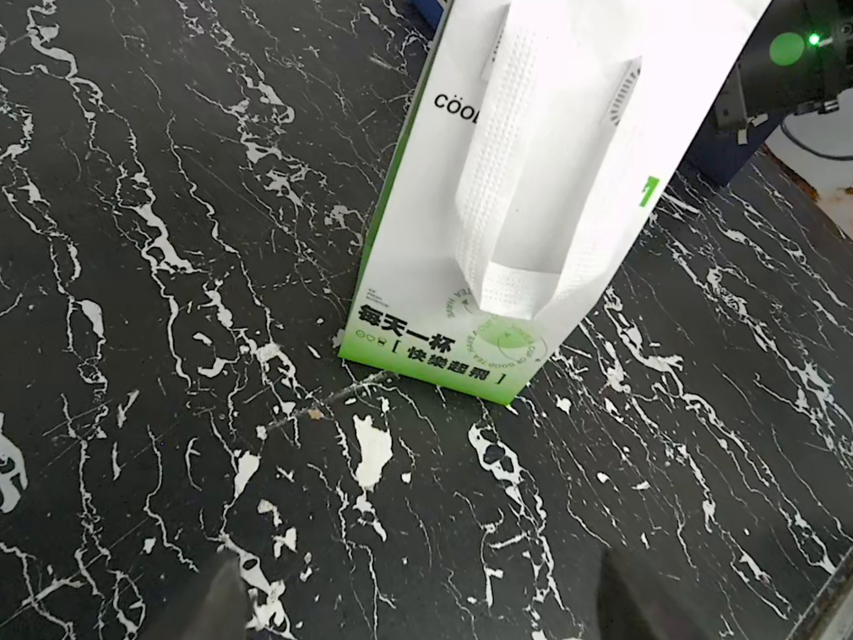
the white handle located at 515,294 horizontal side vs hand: Right.
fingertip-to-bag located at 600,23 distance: 19 centimeters.
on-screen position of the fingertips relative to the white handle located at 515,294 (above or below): Below.
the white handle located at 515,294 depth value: 27 centimeters.
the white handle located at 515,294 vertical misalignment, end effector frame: 5 centimeters down.
